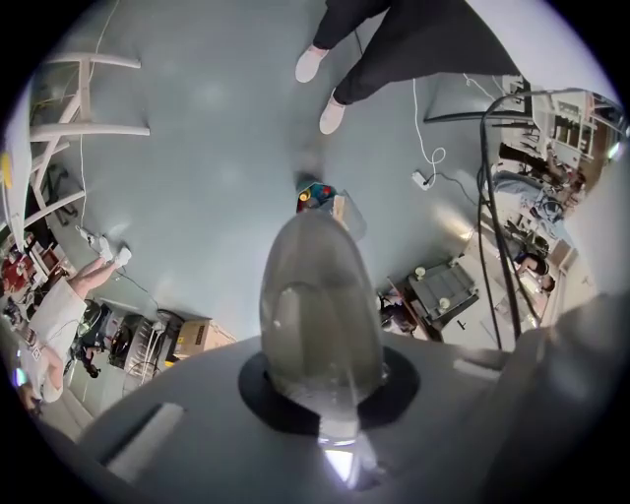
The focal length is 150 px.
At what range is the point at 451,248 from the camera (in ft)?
5.600

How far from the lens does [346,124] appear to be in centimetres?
68.3

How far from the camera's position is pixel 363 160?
0.832 meters

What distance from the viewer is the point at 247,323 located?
1.605 m

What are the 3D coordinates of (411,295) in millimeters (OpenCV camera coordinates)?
(1283, 619, 1773)

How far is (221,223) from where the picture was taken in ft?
2.848

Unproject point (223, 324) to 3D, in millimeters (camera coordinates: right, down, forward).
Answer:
(-1136, 906, 1532)

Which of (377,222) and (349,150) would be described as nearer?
(349,150)

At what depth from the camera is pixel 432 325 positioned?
1426mm

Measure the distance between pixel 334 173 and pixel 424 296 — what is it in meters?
1.763

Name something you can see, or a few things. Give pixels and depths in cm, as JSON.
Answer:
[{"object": "dustpan", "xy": [318, 194], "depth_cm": 76.7}]

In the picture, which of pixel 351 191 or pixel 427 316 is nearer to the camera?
pixel 351 191

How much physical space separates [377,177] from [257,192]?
0.785 meters

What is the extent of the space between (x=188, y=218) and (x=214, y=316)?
1203 millimetres

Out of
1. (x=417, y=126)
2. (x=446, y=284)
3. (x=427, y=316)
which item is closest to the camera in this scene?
(x=417, y=126)

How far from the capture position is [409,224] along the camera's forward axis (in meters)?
1.241

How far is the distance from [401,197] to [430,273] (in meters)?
1.409

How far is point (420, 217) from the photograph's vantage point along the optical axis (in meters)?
1.218
